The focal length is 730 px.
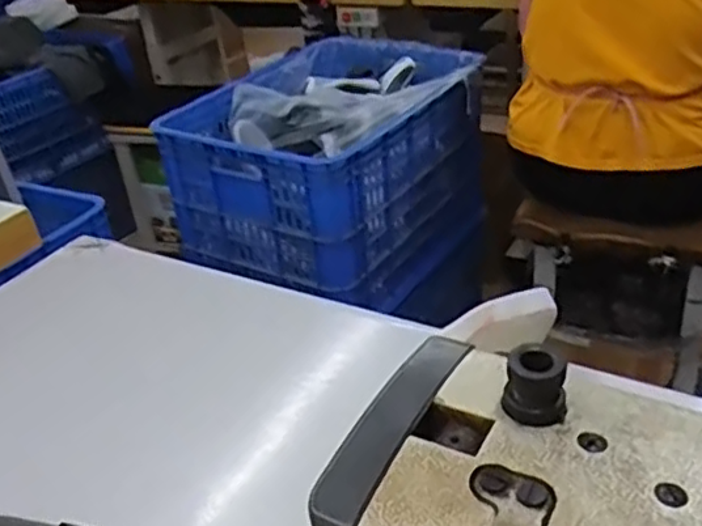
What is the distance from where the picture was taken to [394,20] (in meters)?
1.785

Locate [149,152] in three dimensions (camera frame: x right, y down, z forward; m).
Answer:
(-0.544, -0.300, 1.989)

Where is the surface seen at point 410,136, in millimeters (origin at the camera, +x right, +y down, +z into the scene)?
(114, -241, 1391)

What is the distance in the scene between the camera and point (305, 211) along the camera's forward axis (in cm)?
123.4

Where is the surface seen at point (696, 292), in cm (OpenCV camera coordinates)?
(59.7, 5.1, 125.3)

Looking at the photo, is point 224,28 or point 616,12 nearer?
point 616,12

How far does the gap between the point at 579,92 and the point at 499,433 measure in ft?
3.616

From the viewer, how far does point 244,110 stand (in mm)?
1389

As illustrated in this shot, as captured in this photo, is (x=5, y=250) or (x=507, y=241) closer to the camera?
(x=5, y=250)

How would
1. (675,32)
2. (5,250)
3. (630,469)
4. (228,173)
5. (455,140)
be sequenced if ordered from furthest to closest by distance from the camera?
(455,140) > (228,173) > (675,32) > (5,250) > (630,469)

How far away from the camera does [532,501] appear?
176 millimetres

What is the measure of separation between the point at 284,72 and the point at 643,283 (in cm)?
85.0

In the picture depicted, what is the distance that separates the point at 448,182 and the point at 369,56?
16.00 inches

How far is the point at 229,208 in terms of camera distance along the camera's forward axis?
131.8 cm

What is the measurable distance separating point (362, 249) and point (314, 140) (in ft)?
0.808

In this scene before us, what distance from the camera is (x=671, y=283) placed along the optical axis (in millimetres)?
1284

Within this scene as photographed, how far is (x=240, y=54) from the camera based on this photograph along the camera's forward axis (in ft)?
9.210

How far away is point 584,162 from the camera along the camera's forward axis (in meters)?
1.241

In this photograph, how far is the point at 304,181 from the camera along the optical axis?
1192 mm

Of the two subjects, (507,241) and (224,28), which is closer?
(507,241)

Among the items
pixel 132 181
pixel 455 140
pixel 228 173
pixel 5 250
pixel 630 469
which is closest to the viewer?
pixel 630 469

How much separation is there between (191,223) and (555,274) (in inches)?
28.04

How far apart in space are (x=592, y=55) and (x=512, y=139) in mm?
205
